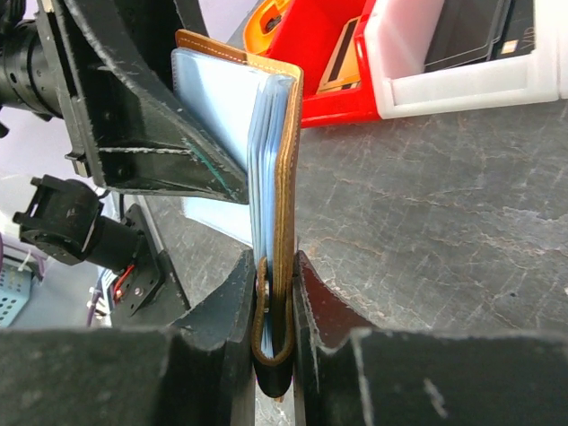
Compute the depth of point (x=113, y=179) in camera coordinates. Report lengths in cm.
19.9

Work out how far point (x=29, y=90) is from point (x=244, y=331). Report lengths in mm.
221

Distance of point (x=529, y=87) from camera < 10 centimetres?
nope

